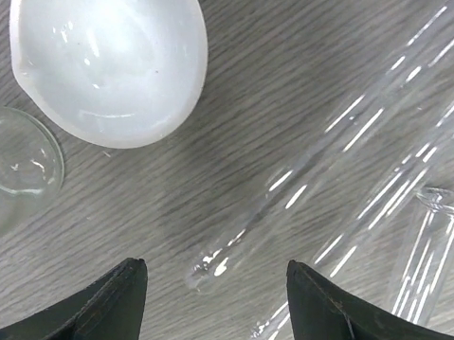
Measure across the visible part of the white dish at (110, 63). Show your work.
True span: about 6.5 cm
Edges: (13, 70), (205, 70)
Span in pixels = 205 - 13 = 192 px
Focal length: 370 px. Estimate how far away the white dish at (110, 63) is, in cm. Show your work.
Distance = focal length * true span / span in pixels = 370 * 6.5 / 192 = 12.5 cm
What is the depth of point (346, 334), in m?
0.082
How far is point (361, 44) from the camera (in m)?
0.131
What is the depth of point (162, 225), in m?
0.169
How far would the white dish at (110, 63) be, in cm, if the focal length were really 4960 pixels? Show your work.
Distance = focal length * true span / span in pixels = 4960 * 6.5 / 192 = 167.9 cm
